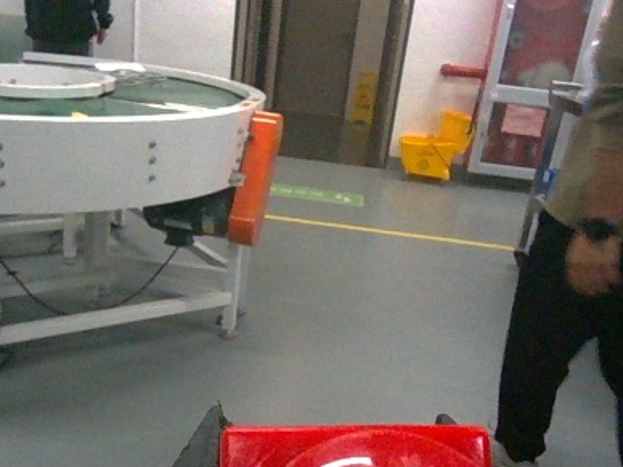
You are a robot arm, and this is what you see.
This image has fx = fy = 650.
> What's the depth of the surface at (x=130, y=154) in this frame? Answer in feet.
approximately 5.4 feet
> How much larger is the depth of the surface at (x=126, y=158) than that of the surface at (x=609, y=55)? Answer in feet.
approximately 1.4 feet
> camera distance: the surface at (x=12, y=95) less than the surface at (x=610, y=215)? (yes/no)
no
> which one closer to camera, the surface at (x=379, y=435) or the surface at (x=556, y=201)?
the surface at (x=379, y=435)
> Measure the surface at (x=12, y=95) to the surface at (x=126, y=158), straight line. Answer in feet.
approximately 1.9 feet
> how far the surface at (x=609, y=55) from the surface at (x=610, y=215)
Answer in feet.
approximately 1.0 feet
